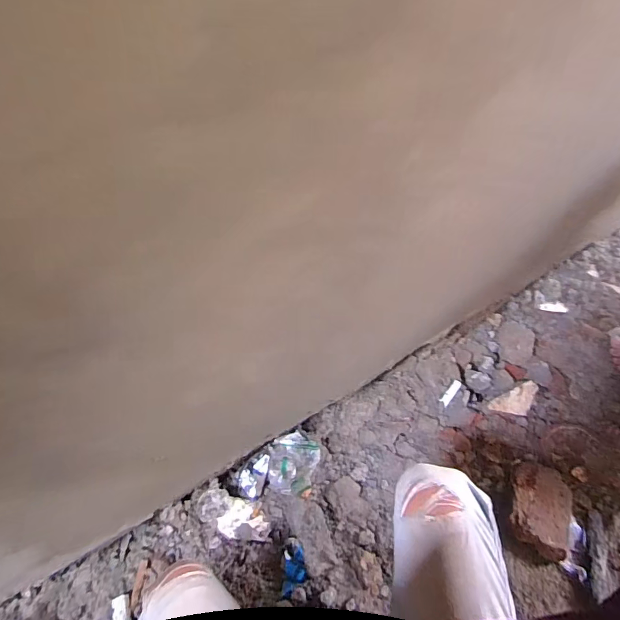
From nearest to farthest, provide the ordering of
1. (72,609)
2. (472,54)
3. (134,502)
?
(472,54), (134,502), (72,609)

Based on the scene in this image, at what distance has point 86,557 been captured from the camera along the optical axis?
83.4 cm

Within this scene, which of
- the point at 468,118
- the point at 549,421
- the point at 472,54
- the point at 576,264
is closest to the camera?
the point at 472,54

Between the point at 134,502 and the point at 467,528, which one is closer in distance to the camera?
the point at 467,528

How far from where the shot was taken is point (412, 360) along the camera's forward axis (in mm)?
995

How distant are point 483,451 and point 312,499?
0.388 metres

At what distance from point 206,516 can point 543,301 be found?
3.237 ft

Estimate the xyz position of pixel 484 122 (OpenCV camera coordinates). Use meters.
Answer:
(0.166, -0.178, 0.410)

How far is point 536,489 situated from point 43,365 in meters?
0.923

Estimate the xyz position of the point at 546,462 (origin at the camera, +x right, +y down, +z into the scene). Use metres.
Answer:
(0.510, 0.329, 0.929)

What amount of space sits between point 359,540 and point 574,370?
2.175 ft

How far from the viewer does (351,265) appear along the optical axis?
0.463 m

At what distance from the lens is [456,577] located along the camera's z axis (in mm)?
536

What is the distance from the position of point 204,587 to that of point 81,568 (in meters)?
0.347

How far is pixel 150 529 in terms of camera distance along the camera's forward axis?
0.879 meters

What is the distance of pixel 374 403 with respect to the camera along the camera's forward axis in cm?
95.6

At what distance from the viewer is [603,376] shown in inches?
41.51

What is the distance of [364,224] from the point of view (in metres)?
0.415

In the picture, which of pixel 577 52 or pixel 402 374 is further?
pixel 402 374

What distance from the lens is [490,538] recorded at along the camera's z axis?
58.4 cm

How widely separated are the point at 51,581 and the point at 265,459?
0.442 metres

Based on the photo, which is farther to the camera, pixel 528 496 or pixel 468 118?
pixel 528 496

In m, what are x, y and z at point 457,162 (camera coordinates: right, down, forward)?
(0.147, -0.147, 0.430)
